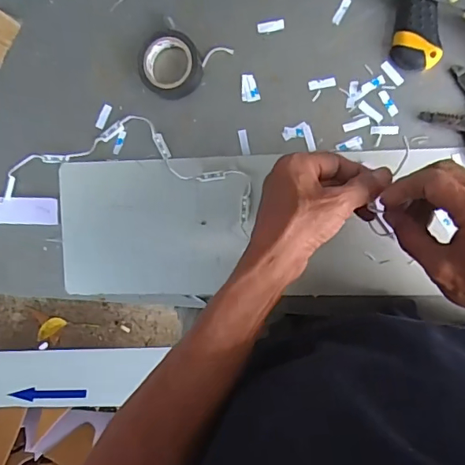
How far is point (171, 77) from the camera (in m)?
0.453
